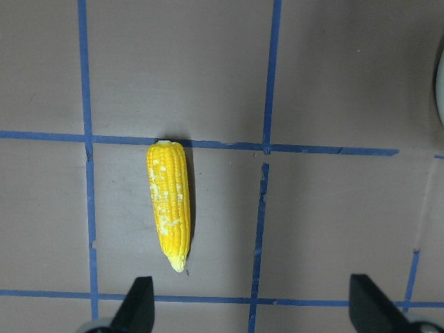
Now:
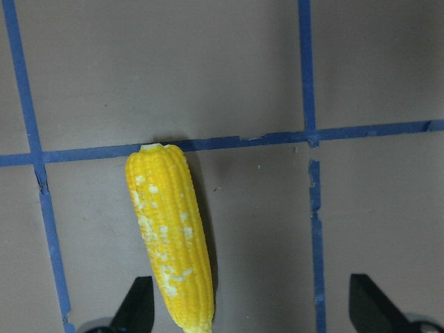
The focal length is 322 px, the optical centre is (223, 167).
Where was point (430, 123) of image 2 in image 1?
[342, 149]
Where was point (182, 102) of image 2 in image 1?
[186, 115]
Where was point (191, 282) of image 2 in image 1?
[177, 227]
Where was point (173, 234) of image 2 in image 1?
[170, 197]
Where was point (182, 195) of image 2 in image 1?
[179, 174]
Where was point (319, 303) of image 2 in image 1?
[257, 254]
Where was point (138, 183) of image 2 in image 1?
[154, 164]
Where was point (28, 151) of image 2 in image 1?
[83, 133]
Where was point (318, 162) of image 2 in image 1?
[268, 164]
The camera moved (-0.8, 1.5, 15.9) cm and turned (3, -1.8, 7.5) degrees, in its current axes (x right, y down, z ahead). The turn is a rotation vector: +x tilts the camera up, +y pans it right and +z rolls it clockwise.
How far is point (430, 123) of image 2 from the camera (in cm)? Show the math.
In image 1: (342, 149)
Lens distortion: small
Corrected for the turn = (342, 149) rotated by (-3, 1.8, -7.5) degrees = (351, 150)
Disparity in x = 351 - 430 = -79 px
Pixels from centre = 351 - 223 = 128 px
Depth = (focal length * move right - pixels from centre * move ahead) / disparity = (322 * (-0.8) - 128 * 15.9) / (-79) = (-257.6 - 2035.2) / (-79) = -2292.8 / (-79) = 29.0 cm
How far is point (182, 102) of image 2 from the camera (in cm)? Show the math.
In image 1: (186, 115)
Lens distortion: small
Corrected for the turn = (186, 115) rotated by (-3, 1.8, -7.5) degrees = (191, 137)
Disparity in y = 137 - 102 = 35 px
Pixels from centre = 137 - 167 = -30 px
Depth = (focal length * move down - pixels from centre * move ahead) / disparity = (322 * 1.5 - (-30) * 15.9) / 35 = (483 - (-477)) / 35 = 960 / 35 = 27.4 cm
